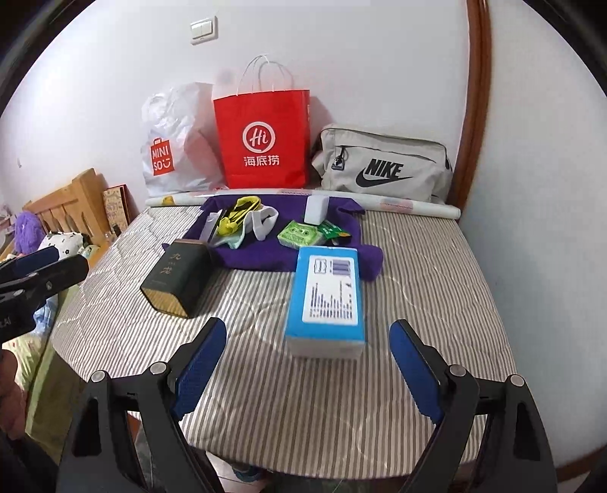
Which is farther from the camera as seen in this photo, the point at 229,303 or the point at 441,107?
the point at 441,107

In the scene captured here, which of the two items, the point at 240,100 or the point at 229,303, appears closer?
the point at 229,303

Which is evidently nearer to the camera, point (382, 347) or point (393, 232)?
point (382, 347)

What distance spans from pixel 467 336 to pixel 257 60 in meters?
0.796

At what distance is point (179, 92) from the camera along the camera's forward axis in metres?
0.421

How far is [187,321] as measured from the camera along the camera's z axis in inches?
12.38

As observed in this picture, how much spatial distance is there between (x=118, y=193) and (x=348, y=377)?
1049 mm

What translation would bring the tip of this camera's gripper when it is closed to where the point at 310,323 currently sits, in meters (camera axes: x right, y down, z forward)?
(0.001, 0.036, 0.123)

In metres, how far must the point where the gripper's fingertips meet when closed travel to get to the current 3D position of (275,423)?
0.179

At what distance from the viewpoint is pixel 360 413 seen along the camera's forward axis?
0.223 metres

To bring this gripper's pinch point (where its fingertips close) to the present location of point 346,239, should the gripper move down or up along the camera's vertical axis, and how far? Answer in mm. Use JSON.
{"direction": "up", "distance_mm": 70}

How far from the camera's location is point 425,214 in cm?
52.4

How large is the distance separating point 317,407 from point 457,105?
0.814 m

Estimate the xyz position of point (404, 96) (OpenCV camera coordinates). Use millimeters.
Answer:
(274, -458, 506)

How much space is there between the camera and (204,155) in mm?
544

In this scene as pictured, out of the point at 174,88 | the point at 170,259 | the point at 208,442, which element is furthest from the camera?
the point at 174,88

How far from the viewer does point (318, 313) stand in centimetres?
26.2

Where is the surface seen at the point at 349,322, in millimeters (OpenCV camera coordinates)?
(46, 73, 252)

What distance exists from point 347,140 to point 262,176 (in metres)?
0.240

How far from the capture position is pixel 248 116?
1.582 ft

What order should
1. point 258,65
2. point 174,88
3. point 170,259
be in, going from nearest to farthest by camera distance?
point 170,259 → point 174,88 → point 258,65

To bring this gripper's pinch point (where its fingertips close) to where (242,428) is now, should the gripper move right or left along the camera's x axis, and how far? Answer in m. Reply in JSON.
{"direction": "left", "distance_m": 0.077}

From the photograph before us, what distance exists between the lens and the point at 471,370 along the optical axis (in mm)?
245

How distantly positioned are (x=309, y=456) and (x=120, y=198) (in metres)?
1.067

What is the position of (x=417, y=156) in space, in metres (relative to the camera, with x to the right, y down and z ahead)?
(0.271, -0.252, 0.496)

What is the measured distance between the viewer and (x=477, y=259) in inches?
22.67

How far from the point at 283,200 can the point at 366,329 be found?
34.5cm
